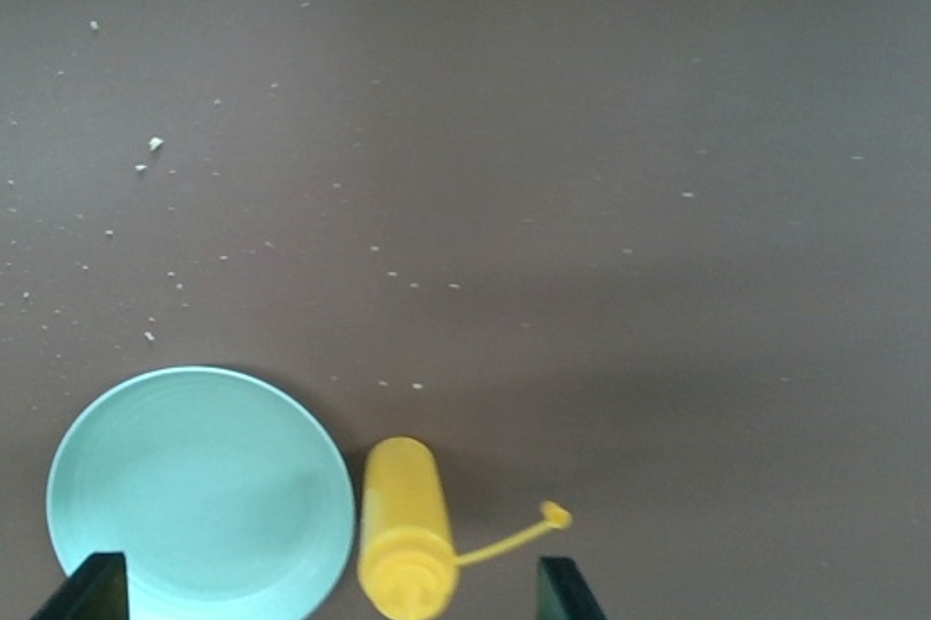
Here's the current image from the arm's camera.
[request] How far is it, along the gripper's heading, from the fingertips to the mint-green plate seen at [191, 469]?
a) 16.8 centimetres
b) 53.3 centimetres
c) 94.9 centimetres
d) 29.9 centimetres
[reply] d
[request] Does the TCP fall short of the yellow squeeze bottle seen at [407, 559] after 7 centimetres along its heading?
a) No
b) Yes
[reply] b
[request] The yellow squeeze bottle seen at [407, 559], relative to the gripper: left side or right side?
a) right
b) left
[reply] a
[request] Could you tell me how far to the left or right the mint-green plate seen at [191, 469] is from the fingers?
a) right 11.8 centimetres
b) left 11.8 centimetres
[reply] b
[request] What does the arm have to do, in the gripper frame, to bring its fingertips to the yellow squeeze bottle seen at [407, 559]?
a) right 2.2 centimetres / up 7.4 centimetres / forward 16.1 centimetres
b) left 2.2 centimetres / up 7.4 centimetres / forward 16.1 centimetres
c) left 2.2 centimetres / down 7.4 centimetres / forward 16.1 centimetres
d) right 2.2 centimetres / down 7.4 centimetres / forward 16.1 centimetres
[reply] d
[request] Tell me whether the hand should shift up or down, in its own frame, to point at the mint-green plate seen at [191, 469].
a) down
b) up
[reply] a
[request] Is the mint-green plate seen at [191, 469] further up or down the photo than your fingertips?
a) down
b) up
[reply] b
